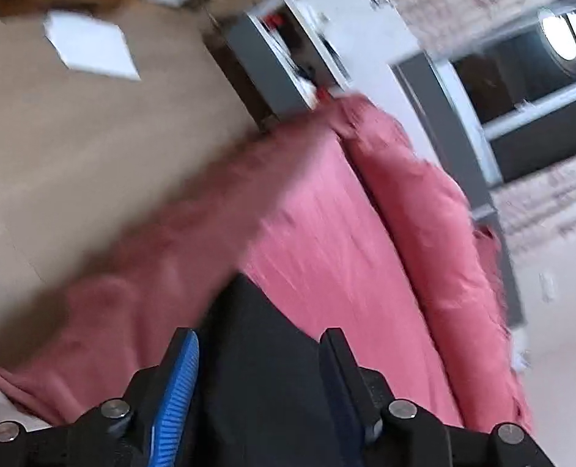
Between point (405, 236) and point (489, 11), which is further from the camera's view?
point (489, 11)

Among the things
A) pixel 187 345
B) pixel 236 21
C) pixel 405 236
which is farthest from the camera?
pixel 236 21

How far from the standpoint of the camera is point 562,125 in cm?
180.9

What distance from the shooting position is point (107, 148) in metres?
0.842

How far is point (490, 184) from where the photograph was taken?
6.834ft

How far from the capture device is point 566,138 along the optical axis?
1.825 m

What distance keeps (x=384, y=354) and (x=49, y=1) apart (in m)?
1.119

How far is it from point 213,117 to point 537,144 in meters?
1.925

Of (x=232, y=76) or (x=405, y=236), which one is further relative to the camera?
(x=232, y=76)

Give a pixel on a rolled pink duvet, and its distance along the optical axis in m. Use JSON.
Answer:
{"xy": [426, 226], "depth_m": 0.828}

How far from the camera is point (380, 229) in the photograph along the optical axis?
0.827m

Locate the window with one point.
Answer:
(554, 79)

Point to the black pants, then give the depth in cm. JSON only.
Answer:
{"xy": [285, 452], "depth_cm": 23.3}

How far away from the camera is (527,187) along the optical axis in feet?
6.172

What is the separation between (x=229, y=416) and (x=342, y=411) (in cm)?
15.1

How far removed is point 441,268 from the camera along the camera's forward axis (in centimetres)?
85.1

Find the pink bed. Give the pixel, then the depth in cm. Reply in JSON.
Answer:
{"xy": [316, 201], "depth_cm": 56.0}

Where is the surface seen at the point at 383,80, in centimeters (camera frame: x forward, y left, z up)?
(178.7, -50.3, 79.1)

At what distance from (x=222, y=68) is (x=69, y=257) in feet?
4.368

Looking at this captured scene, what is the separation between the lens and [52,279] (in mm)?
589

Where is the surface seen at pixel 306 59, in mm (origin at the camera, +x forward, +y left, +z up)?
(1740, -105, 873)
